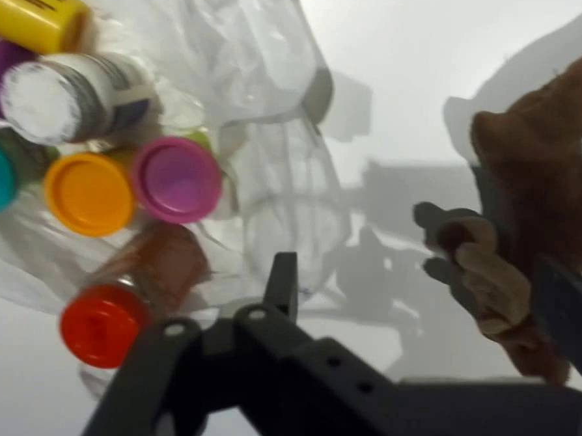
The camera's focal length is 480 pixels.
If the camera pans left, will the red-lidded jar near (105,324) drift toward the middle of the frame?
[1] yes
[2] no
1
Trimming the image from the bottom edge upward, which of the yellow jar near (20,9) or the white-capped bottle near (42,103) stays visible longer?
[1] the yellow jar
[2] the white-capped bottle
1
